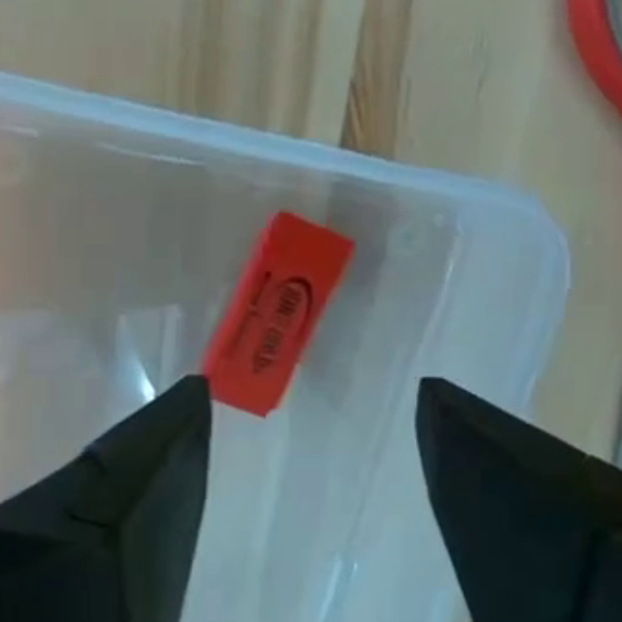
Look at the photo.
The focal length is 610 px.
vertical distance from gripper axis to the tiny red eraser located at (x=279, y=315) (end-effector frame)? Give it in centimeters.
Up: 0.3 cm

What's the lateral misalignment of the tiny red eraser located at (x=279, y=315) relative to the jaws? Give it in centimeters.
Left: 0.8 cm

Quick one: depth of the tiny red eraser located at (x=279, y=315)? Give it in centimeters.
14.5 cm

